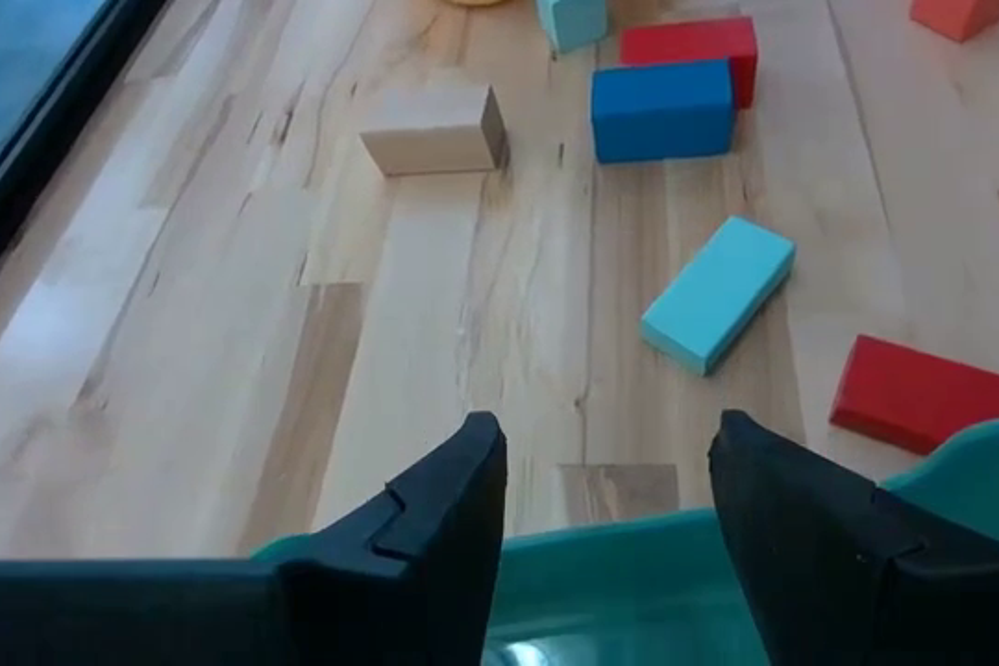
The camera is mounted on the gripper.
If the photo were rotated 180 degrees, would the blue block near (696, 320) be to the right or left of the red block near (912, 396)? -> right
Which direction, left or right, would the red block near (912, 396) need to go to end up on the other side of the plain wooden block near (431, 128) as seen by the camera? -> left
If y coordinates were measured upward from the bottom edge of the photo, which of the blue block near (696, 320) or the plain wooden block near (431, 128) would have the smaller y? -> the blue block
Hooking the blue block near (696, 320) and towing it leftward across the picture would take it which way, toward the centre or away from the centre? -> toward the centre
